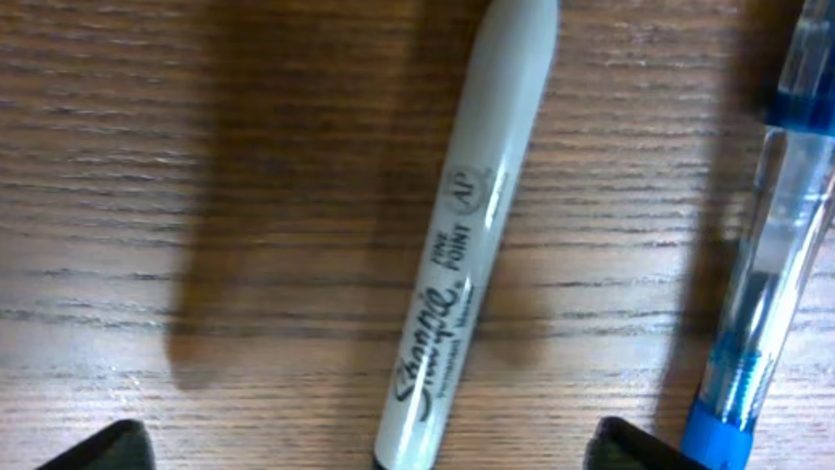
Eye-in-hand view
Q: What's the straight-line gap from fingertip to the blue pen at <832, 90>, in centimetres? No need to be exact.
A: Right now, the blue pen at <832, 90> is 9 centimetres from the gripper tips.
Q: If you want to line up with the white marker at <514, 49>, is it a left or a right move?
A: Measured against the claw, the white marker at <514, 49> lies right.
